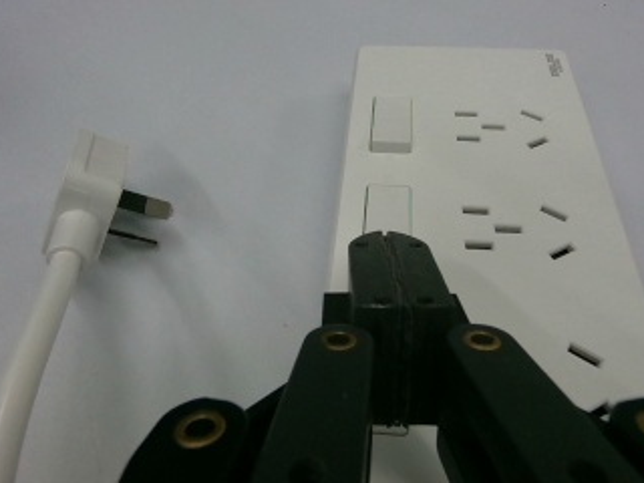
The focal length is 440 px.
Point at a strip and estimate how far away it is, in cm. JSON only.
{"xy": [514, 172], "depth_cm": 13.9}
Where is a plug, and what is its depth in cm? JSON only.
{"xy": [93, 190], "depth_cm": 12.9}
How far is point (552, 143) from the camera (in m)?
0.145
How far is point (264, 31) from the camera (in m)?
0.236
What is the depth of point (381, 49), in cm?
18.0
